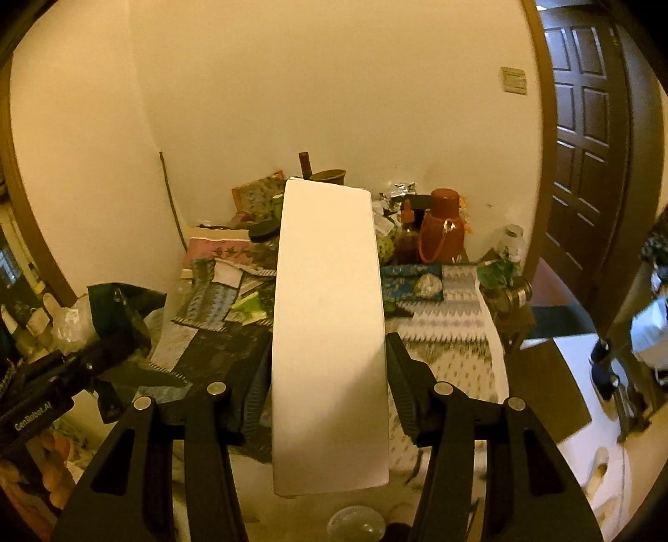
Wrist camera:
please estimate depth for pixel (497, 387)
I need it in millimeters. That's 311 mm.
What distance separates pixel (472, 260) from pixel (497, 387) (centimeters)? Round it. Approximately 66 cm.
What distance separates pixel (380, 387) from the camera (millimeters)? Somewhere near 101 mm.
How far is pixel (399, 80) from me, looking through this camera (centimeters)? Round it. The camera is 56 cm from pixel (399, 80).
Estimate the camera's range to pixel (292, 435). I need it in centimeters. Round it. It's roughly 9 cm from the lens.
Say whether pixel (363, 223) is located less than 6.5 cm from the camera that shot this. No.
